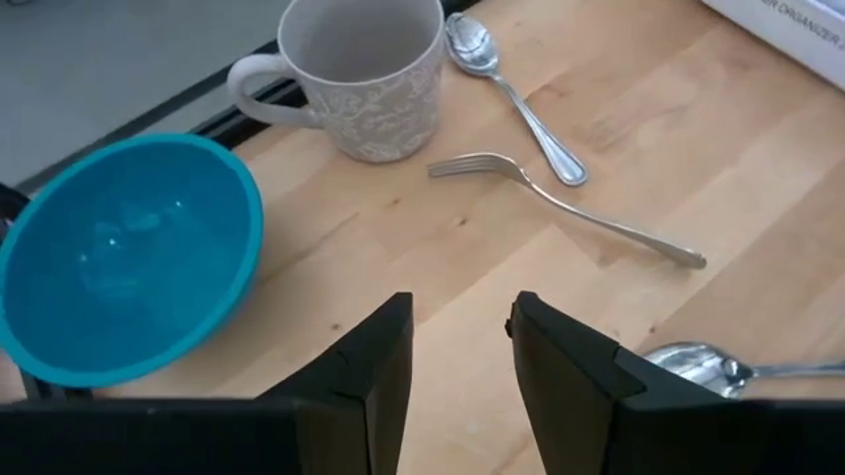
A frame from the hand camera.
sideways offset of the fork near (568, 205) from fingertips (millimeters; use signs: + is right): 89
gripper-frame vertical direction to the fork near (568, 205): down
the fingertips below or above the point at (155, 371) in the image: above
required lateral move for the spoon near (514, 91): right
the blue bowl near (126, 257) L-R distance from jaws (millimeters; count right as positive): -212
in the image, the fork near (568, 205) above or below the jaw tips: above
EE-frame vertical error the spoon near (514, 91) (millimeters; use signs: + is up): 52
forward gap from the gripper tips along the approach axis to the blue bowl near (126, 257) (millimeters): 166
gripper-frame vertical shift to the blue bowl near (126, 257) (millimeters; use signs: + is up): -52
